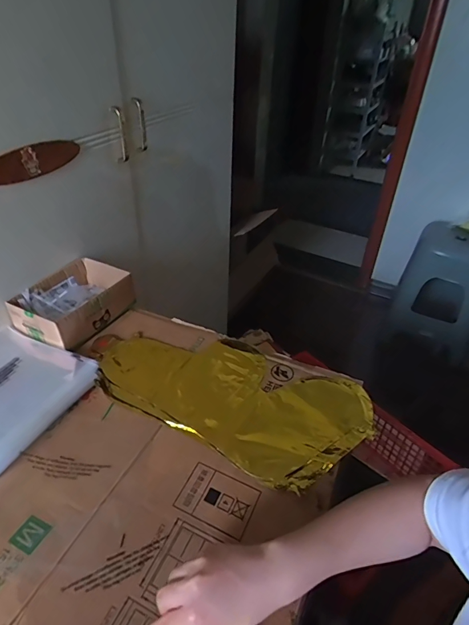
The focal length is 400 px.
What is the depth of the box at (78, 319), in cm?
73.9
